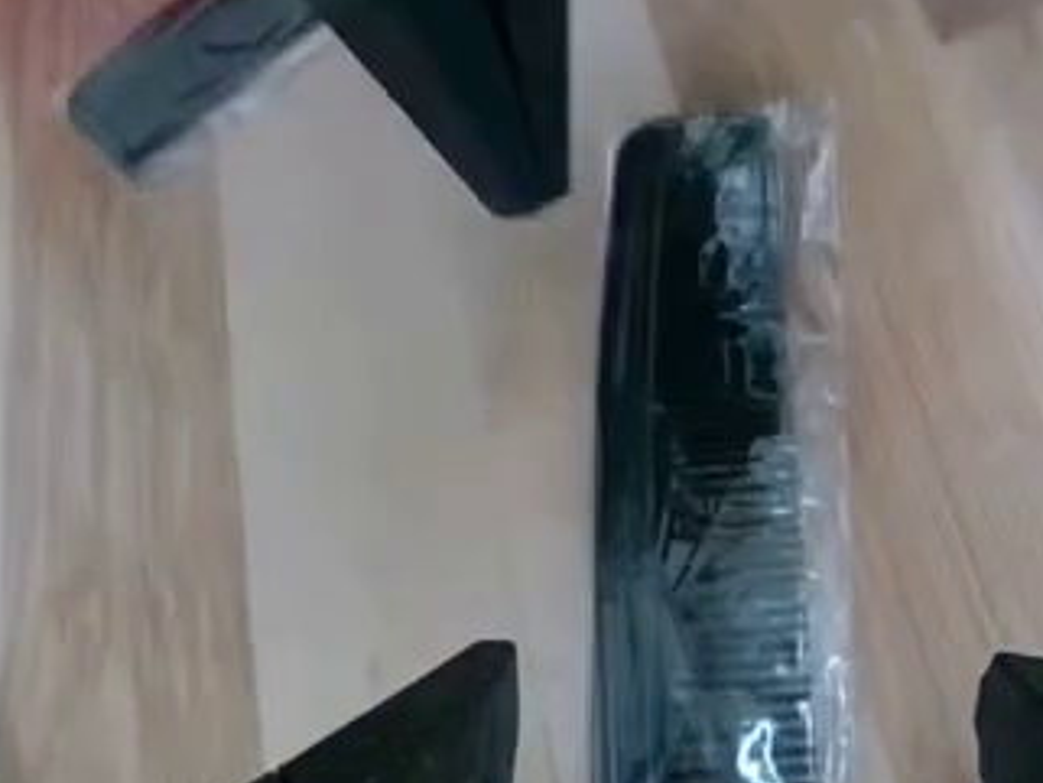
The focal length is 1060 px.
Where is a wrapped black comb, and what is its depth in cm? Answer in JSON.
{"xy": [716, 518], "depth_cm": 15.0}
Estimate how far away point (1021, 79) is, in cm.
16.6
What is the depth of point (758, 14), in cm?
18.4
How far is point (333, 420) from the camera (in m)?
0.17
